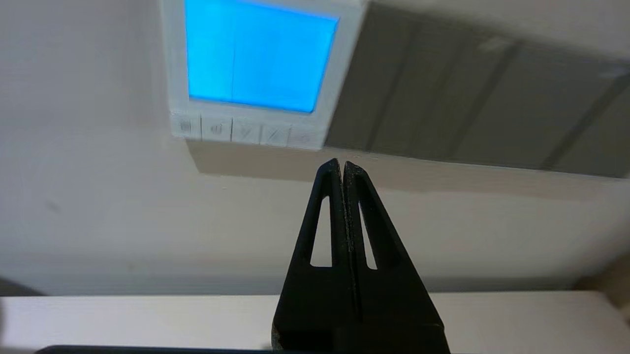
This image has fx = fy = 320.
(1) Is the surface at (604, 180) nearer to the point the photo was taken from than the surface at (215, 130)? Answer yes or no.
Solution: no
(2) Is the surface at (530, 260) nearer to the point the photo was taken from than the surface at (542, 26)? Answer yes or no.
Solution: no
(3) Is the surface at (456, 124) nearer to the point the photo was taken from than the surface at (146, 321)? Answer yes or no.
Solution: yes
(4) Is it more than 0.07 m from the camera to the surface at (583, 52)? Answer yes or no.
Solution: yes
(5) Distance, the surface at (583, 52) to the surface at (215, 130), in m? Number only.
Solution: 0.215
(6) Please give distance of the surface at (604, 180) from the surface at (146, 321). [m] Number only.
Solution: 0.410
